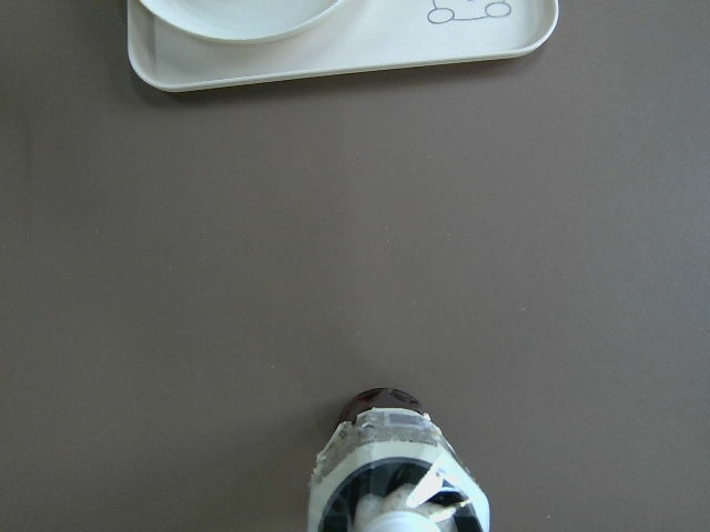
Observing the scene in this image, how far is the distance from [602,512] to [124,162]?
0.400 metres

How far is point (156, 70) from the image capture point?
0.377m

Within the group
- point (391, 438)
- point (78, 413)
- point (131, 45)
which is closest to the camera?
point (391, 438)

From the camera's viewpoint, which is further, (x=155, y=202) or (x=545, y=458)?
(x=155, y=202)

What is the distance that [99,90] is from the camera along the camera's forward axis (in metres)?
0.380

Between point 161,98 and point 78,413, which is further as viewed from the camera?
point 161,98

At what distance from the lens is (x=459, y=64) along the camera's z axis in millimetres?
369

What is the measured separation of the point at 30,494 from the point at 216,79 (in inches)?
12.34

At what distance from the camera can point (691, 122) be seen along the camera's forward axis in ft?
1.165

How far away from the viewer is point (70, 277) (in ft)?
1.185

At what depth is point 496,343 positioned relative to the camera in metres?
0.341

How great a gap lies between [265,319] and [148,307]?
0.272 ft

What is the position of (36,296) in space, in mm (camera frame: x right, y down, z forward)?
(-225, 23, 360)

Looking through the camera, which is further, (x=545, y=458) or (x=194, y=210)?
(x=194, y=210)

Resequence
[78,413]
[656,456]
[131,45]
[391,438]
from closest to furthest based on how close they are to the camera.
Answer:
[391,438] < [656,456] < [78,413] < [131,45]

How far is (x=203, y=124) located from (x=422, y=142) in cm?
15.8

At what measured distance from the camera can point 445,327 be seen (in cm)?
34.4

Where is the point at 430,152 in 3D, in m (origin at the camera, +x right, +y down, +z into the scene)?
(0.052, -0.079, 0.361)

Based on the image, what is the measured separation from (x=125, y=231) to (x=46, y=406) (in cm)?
13.1

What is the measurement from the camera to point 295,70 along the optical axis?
0.370m

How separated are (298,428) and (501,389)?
136 mm

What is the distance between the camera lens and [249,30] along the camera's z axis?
370 millimetres

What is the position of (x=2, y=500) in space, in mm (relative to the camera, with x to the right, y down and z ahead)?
(-238, 159, 342)
